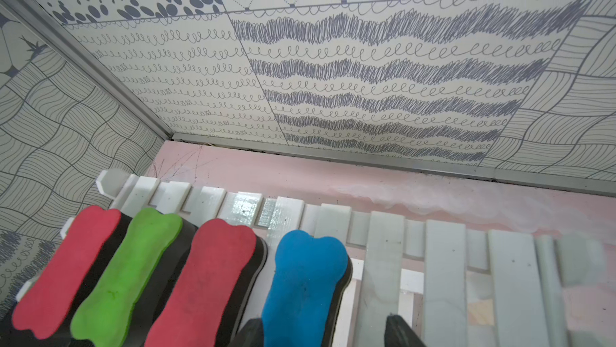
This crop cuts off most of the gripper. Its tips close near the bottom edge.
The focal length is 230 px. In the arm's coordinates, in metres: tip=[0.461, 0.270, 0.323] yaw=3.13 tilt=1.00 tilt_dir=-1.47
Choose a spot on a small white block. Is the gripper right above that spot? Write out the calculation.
Small white block: at (111, 178)
Where the gripper would land: (323, 329)
Offset right in the image ~ -0.168 m
Offset up in the image ~ 0.095 m
Image right, in the arm's axes = (cos(yaw), sin(yaw)) = (cos(3.13), sin(3.13)) = (-1.000, 0.012)
Image up, in the arm's axes = (-sin(yaw), cos(yaw)) = (-0.012, -1.000)
Move = offset right * image right + offset up * image up = -0.168 * (-1.000, 0.012) + 0.095 * (-0.012, -1.000) = (0.167, -0.097) m
Target = tip + move = (0.461, 0.270) + (0.167, -0.097) = (0.628, 0.173) m
Distance to move = sqrt(0.167**2 + (-0.097)**2) = 0.193 m
Lined up (within 0.02 m)? 0.193 >= 0.02, so no
